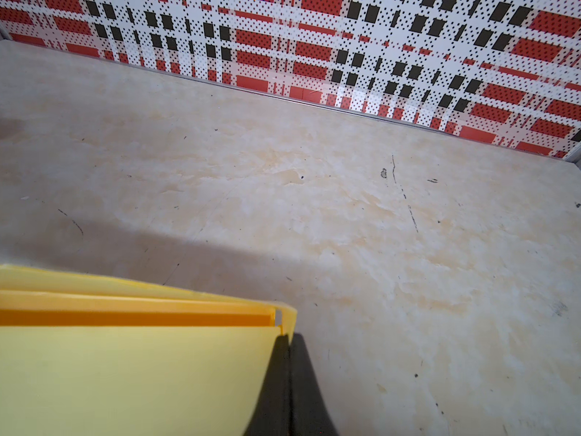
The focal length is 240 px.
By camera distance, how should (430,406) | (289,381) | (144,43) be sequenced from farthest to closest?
(144,43)
(430,406)
(289,381)

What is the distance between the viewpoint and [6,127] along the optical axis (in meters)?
0.31

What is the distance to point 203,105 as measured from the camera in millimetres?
412

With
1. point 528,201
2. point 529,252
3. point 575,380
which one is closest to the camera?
point 575,380

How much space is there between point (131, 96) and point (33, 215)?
0.24 m

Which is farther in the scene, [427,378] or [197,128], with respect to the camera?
[197,128]

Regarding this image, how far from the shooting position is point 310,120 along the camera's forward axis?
42.8cm

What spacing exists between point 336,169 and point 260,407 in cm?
32.4

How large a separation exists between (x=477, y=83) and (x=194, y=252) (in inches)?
21.75

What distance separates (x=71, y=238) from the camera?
23.6 cm

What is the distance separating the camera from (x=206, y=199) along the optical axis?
0.29 metres

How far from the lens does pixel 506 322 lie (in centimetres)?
25.0

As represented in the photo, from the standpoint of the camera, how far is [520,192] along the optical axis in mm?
387

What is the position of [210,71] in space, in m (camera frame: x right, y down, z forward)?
(-0.169, -0.289, 0.504)

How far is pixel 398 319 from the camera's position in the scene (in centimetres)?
23.6

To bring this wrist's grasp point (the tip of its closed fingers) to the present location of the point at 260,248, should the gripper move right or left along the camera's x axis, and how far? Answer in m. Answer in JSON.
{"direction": "left", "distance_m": 0.029}

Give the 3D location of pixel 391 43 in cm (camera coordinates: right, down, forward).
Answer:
(17.9, -29.1, 43.1)

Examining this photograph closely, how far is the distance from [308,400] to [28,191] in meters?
0.36

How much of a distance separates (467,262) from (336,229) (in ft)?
0.50

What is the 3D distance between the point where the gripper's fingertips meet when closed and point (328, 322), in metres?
0.14

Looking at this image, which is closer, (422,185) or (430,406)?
(430,406)

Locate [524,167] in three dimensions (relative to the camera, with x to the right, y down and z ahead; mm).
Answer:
(408, -83, 434)

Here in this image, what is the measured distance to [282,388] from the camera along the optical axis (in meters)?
0.07

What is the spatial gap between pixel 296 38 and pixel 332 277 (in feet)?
1.36

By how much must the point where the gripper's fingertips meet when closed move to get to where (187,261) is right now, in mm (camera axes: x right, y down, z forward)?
(-98, -8, 144)

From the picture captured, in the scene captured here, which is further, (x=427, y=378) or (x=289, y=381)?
(x=427, y=378)

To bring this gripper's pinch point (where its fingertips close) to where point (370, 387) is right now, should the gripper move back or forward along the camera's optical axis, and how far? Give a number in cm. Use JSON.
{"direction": "forward", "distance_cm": 10.4}
